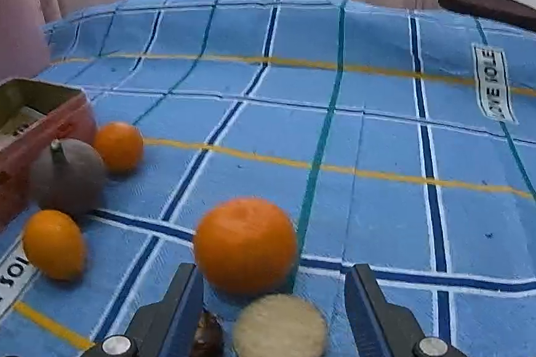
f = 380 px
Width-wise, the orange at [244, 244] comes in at 4.7 cm.
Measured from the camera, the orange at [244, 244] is 15.8 cm away.
